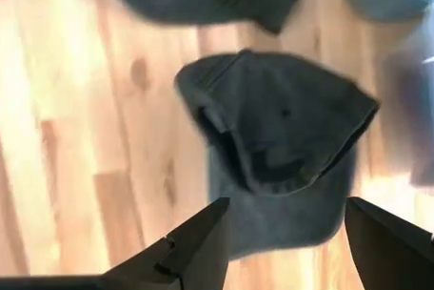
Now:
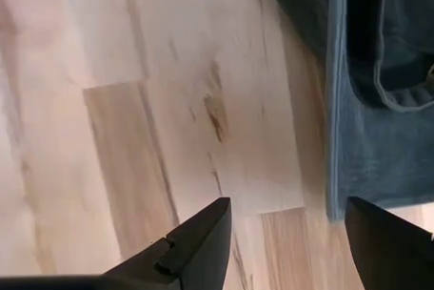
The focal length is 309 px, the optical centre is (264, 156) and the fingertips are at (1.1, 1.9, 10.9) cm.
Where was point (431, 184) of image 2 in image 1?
[303, 237]
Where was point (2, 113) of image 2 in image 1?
[46, 186]
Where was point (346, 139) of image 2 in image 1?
[240, 214]
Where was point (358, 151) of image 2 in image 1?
[249, 218]
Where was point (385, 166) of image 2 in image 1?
[272, 226]
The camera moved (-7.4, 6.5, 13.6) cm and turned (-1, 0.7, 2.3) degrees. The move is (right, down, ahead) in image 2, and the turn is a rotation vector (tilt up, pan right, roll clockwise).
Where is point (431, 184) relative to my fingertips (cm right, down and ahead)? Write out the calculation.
Same point in image 1: (303, 237)
Lens distortion: small
Without the rotation = (303, 237) rotated by (1, -0.7, -2.3) degrees = (302, 230)
Shift in x = 302 - 431 = -129 px
Pixels from centre = 302 - 264 = 38 px
Depth = (focal length × move right - pixels from centre × move ahead) / shift = (309 × (-7.4) - 38 × 13.6) / (-129) = (-2286.6 - 516.8) / (-129) = -2803.4 / (-129) = 21.7 cm
Right of the camera = (x - centre x) × depth / focal length = (431 - 264) × 21.7 / 309 = 11.7 cm
Down from the camera = (y - centre y) × depth / focal length = (184 - 156) × 21.7 / 309 = 2.0 cm
Offset = (right, down, depth) - fingertips = (11.7, 2.0, 21.7) - (1.1, 1.9, 10.9) = (10.6, 0.1, 10.8) cm
Would the fingertips close on that exact spot? no
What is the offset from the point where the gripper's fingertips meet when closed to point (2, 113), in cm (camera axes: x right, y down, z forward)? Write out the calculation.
Same point in image 1: (46, 186)
Lens distortion: small
Without the rotation = (46, 186) rotated by (1, -0.7, -2.3) degrees = (42, 190)
Shift in y = 190 - 113 = 77 px
Pixels from centre = 190 - 156 = 34 px
Depth = (focal length × move down - pixels from centre × move ahead) / shift = (309 × 6.5 - 34 × 13.6) / 77 = (2008.5 - 462.4) / 77 = 1546.1 / 77 = 20.1 cm
Right of the camera ≈ -17.3 cm
Down from the camera ≈ -2.8 cm
Offset = (right, down, depth) - fingertips = (-17.3, -2.8, 20.1) - (1.1, 1.9, 10.9) = (-18.4, -4.7, 9.2) cm
Would the fingertips close on that exact spot? no
